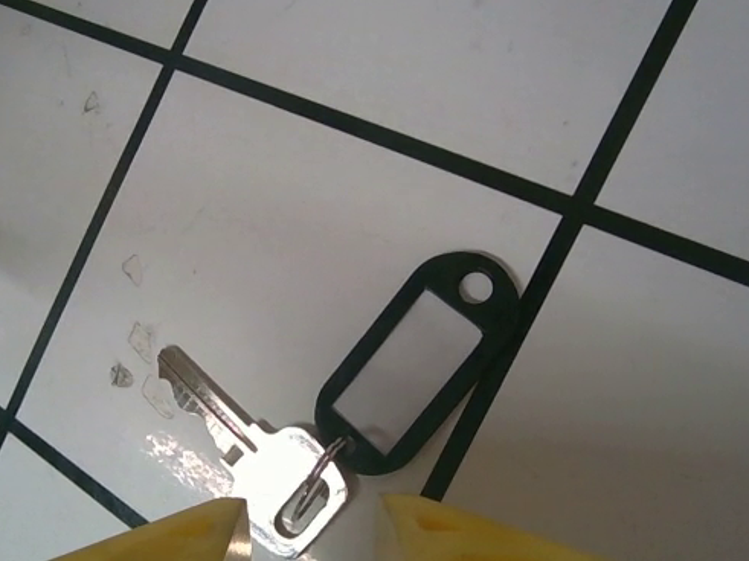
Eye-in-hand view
[request] Reading the image from right to left, which do you come to first, the silver key @ 246,444 or the black oval tag @ 415,368?
[reply] The black oval tag
[request] Which way should I push the black oval tag @ 415,368 to get it closer to the silver key @ 246,444: right or left, from the camera's view?
[reply] Left
